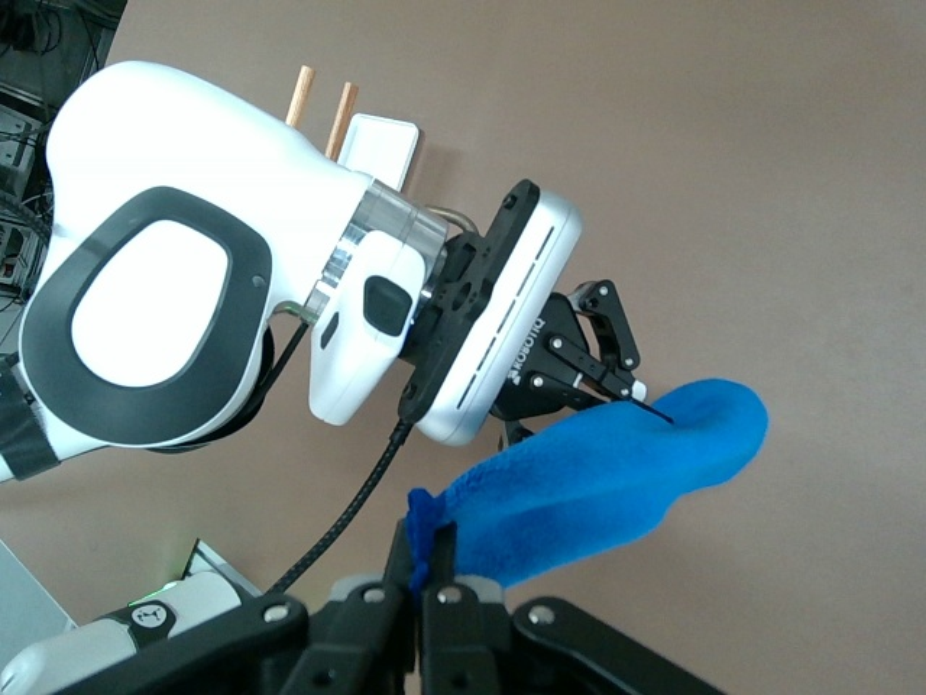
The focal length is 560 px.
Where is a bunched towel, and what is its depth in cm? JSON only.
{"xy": [606, 479], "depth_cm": 19.0}
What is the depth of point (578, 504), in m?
0.185
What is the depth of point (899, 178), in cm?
47.7
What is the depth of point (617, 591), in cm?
54.7
